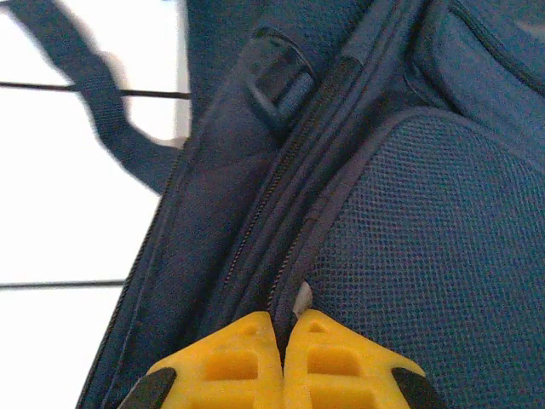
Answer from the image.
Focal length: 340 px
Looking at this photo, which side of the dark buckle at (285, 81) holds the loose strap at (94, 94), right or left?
Left.
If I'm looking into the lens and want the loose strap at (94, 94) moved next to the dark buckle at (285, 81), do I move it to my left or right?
Left.
